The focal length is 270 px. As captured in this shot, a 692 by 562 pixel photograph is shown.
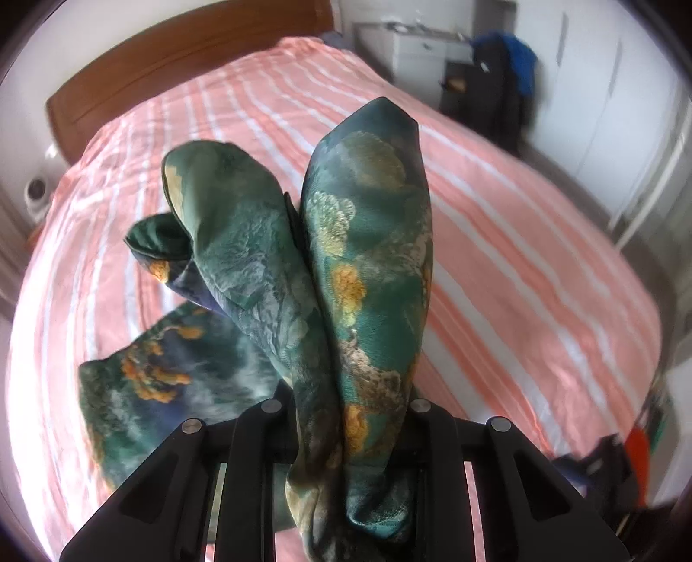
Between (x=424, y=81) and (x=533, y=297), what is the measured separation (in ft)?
5.544

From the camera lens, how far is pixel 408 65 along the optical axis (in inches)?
46.87

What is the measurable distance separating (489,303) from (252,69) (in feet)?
4.813

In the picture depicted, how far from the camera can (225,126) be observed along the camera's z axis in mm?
757

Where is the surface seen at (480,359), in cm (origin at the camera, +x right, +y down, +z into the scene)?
(17.9, 9.4, 30.7)

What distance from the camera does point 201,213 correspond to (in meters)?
0.094

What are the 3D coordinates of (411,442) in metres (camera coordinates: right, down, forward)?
(0.021, 0.047, 0.069)

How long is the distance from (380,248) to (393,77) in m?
1.748

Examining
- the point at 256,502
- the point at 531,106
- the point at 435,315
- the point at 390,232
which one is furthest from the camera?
the point at 531,106

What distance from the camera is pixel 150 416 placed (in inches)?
9.52

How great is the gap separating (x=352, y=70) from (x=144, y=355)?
1.471 meters

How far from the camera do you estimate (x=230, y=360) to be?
301 mm

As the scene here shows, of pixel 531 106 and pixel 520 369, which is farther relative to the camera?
pixel 531 106

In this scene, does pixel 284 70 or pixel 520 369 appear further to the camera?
pixel 284 70

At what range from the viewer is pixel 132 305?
0.375m

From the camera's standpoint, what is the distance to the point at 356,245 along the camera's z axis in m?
0.078

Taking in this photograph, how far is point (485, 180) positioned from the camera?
1.630 ft
